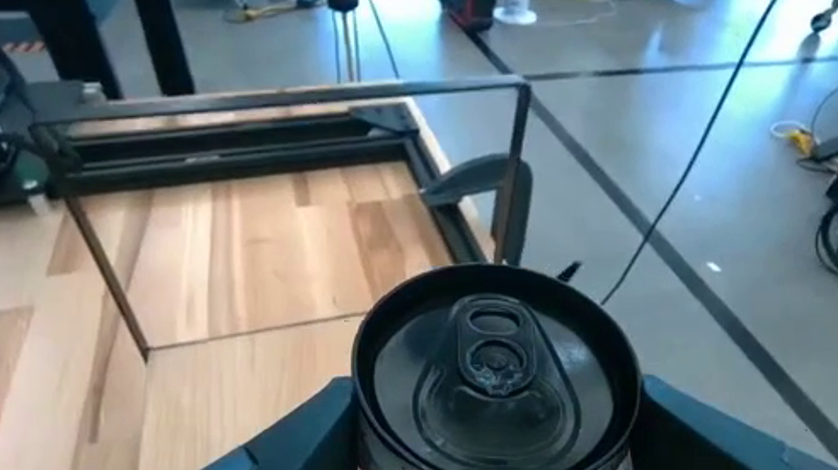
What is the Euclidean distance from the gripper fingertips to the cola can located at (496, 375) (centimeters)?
Roughly 1.0cm.
